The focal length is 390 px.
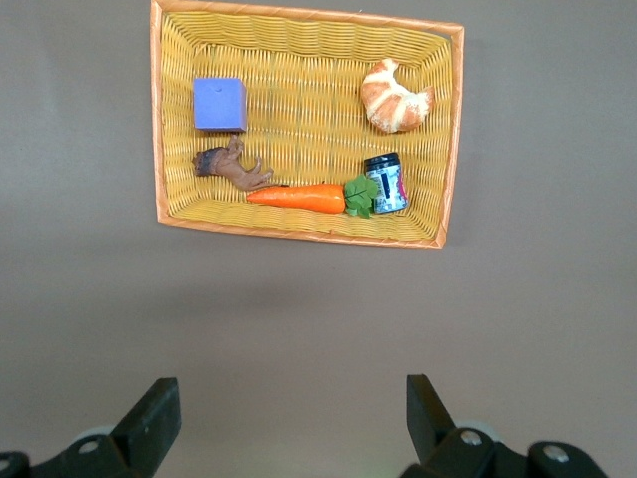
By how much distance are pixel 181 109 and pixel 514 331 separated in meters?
0.592

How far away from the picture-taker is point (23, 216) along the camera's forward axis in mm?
584

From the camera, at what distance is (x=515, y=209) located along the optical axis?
568 mm

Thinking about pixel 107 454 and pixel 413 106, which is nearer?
pixel 107 454

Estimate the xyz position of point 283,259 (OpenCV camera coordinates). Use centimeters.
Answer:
(-5.3, 3.1, 58.4)

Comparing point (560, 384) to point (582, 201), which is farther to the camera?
point (560, 384)

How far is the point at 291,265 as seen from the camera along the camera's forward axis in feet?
1.921

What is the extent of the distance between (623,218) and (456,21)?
37.8cm

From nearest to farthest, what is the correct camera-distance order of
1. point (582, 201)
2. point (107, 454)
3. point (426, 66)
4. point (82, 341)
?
point (107, 454) → point (426, 66) → point (582, 201) → point (82, 341)

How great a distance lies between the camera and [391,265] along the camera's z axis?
0.584 m

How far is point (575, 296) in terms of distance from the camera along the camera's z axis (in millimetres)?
587

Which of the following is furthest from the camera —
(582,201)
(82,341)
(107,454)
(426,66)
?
(82,341)

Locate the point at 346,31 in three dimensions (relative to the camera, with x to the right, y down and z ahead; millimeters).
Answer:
(35, -264, 490)

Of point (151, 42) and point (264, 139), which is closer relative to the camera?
point (151, 42)

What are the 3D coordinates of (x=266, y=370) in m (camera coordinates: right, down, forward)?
(-0.082, 0.208, 0.610)

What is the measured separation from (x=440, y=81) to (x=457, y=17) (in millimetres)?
108

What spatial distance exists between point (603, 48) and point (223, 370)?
72.5 cm

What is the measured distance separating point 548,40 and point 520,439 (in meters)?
0.611

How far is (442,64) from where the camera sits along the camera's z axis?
501 millimetres

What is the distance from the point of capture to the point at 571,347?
0.600 m

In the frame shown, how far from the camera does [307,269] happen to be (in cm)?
58.6

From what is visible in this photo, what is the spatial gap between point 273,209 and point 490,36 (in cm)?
38.7

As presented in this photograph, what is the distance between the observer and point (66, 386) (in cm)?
61.6
